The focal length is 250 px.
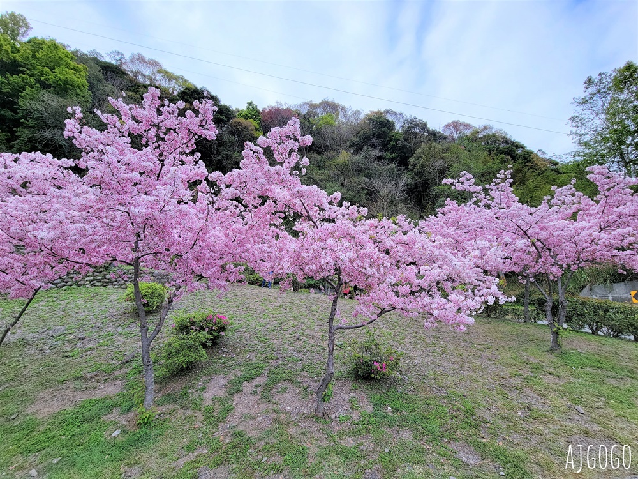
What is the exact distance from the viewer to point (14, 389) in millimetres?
4152

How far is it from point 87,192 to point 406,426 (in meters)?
5.26

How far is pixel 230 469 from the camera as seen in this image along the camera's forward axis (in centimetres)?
271

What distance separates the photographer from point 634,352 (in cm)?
576

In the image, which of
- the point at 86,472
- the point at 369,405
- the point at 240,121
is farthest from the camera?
the point at 240,121

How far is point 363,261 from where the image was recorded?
10.8 feet

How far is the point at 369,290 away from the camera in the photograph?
3688 millimetres

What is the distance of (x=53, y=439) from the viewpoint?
125 inches

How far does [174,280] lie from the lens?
3.86 m

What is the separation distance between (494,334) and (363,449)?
5975 mm

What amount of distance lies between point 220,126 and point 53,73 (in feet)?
29.1

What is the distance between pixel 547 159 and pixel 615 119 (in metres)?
10.5

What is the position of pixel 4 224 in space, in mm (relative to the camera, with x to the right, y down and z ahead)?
(-4453, -212, 3545)

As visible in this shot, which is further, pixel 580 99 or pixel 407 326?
pixel 580 99

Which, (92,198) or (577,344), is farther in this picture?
(577,344)

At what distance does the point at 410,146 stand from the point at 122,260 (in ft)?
77.7

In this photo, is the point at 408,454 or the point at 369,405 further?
the point at 369,405

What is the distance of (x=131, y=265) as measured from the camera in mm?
3666

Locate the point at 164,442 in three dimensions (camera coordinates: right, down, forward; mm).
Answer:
(-1891, 2494, 3076)

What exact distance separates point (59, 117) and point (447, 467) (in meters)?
19.9

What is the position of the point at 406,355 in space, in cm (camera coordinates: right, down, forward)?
(192, 253, 548)

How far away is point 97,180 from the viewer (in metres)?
3.06

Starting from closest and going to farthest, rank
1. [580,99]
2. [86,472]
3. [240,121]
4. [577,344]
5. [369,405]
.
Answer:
1. [86,472]
2. [369,405]
3. [577,344]
4. [580,99]
5. [240,121]
